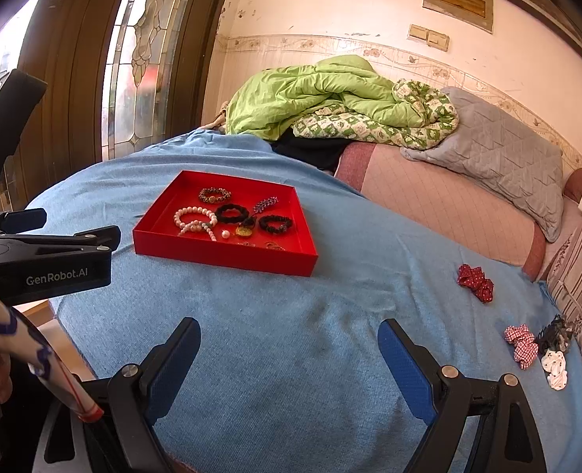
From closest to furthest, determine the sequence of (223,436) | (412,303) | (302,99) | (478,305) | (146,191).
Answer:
1. (223,436)
2. (412,303)
3. (478,305)
4. (146,191)
5. (302,99)

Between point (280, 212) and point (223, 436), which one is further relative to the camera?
point (280, 212)

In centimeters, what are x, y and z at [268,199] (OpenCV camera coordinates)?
(-4.3, -7.2, 46.0)

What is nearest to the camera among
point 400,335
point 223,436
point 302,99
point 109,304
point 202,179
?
point 400,335

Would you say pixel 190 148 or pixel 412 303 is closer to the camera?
pixel 412 303

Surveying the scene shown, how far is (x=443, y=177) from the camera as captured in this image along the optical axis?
60.8cm

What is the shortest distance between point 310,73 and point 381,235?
672mm

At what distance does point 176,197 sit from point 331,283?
31.3 centimetres

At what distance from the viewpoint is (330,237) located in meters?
0.420

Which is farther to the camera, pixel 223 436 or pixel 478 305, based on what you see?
pixel 478 305

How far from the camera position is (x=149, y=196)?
39.4 centimetres

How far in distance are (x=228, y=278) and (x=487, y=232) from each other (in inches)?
28.87

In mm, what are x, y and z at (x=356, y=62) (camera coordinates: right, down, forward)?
(248, -672, 728)

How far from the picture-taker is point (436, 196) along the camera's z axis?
616 mm

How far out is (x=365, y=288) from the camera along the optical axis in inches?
12.53

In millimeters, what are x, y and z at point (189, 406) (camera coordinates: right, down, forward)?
(-79, 129, 139)

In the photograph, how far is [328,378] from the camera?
0.186 m

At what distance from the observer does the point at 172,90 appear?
935 millimetres

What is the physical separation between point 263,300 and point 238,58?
1.316m

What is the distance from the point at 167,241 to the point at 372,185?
23.89 inches

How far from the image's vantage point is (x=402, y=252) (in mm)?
435

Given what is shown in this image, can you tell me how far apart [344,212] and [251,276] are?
0.314 meters

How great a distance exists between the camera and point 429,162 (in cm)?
62.5
